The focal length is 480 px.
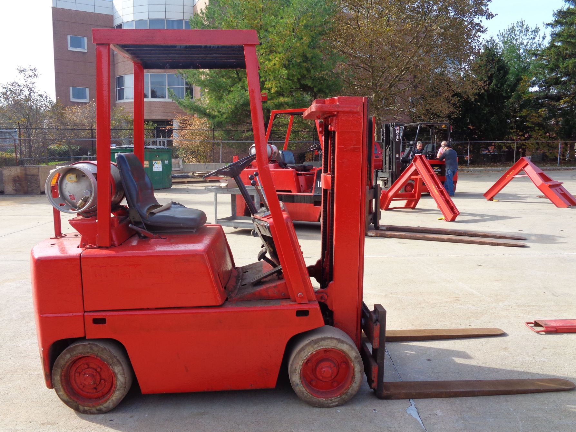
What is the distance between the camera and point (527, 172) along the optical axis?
14.2m

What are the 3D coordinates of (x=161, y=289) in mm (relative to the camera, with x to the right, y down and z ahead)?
(-820, 473, 3080)

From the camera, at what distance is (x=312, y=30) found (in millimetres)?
21992

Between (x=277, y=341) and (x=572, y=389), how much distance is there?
223cm

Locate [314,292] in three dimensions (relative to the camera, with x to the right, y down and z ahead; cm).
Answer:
(19, 55, 341)

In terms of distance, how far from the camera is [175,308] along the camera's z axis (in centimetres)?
311

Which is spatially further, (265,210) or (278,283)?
(265,210)

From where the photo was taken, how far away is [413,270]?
688 cm

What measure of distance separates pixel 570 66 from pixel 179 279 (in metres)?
38.6

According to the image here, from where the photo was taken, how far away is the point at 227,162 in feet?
87.6

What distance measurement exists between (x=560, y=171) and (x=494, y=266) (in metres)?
27.7

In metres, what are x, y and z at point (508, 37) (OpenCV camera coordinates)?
(24.63, -19.90, 52.80)

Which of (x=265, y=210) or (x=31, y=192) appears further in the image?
(x=31, y=192)

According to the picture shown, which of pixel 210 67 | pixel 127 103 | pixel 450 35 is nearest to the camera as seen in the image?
pixel 210 67

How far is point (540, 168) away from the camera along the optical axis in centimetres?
3260

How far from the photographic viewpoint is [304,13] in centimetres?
2119

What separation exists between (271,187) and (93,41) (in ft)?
4.76

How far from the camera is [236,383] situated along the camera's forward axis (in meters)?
3.24

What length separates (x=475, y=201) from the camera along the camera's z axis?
1520cm

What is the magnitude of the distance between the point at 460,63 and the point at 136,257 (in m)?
27.0

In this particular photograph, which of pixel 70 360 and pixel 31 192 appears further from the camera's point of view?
pixel 31 192

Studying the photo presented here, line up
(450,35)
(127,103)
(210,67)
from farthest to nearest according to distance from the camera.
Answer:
(127,103) > (450,35) > (210,67)

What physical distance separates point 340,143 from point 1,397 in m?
3.07
